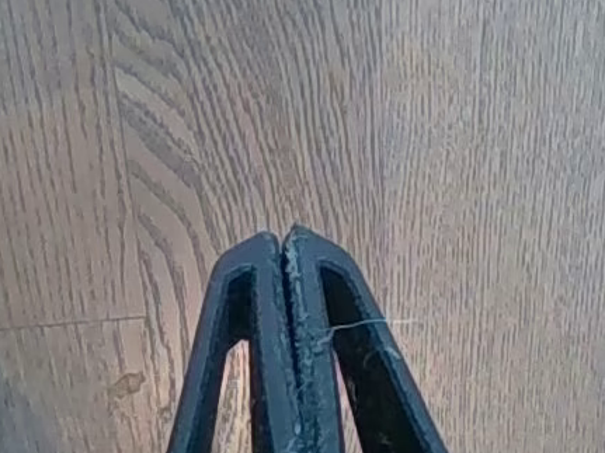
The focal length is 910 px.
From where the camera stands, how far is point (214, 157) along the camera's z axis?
441 mm

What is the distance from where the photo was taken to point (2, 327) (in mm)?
462

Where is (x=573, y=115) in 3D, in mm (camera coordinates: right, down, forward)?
(126, -51, 449)

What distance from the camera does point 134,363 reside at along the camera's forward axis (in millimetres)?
475

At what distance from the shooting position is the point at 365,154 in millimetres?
447

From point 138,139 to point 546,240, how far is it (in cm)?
21.0

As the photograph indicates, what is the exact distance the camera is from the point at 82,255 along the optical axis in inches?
17.82

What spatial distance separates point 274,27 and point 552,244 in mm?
177

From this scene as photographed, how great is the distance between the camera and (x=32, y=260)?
451mm

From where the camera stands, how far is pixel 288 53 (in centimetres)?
42.8

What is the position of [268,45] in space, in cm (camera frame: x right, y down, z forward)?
(-1.8, -8.3, 42.6)

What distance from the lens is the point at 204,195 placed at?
1.466 ft

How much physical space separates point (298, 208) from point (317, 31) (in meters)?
0.09

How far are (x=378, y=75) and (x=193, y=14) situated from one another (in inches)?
3.56

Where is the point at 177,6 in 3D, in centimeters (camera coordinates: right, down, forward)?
(-5.9, -10.0, 41.7)

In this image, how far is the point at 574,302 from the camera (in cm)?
48.1
